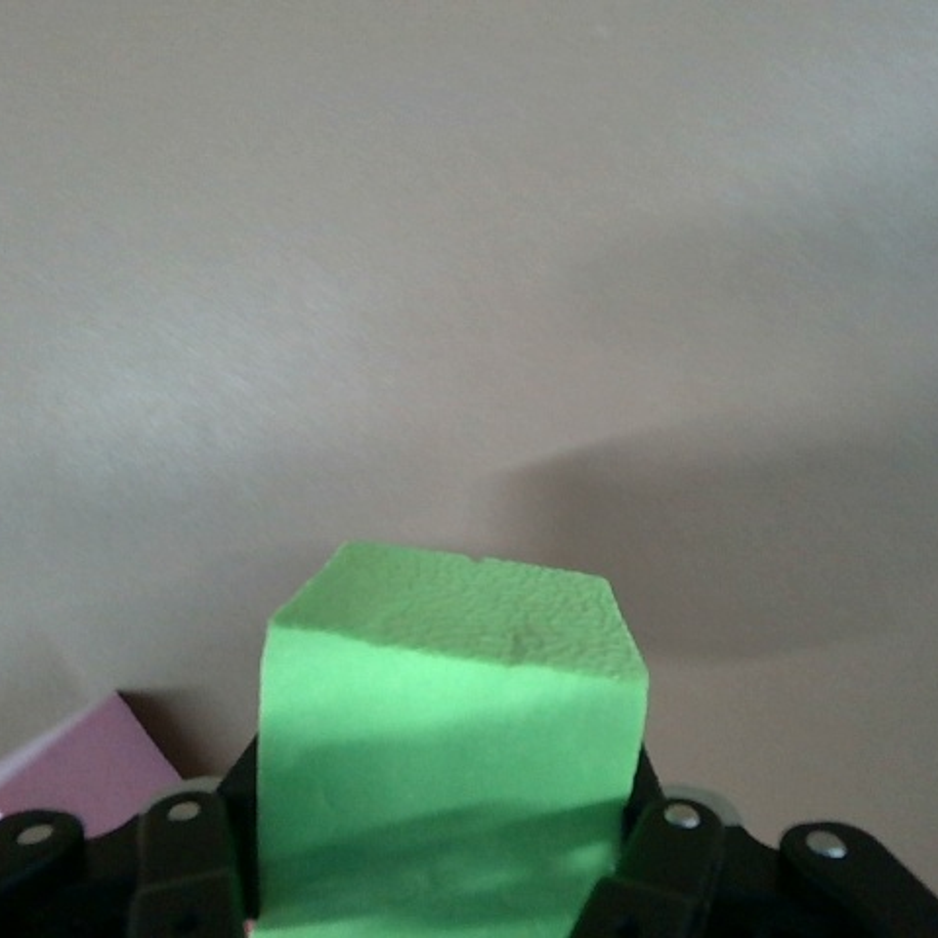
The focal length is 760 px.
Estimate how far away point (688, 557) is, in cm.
23.8
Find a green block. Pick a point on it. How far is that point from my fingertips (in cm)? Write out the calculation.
Where the fingertips would meet: at (453, 763), depth ~ 16.4 cm
Green block: at (452, 702), depth ~ 12.0 cm
Forward = object depth - fingertip depth = 12.0 - 16.4 = -4.4 cm
Right of the fingertips ~ 0.3 cm
Down from the fingertips ~ -2.7 cm
Total distance = sqrt(forward**2 + right**2 + down**2) = sqrt((-4.4)**2 + 0.3**2 + (-2.7)**2) = 5.2 cm
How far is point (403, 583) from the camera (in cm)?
15.0
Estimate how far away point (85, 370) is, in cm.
24.3
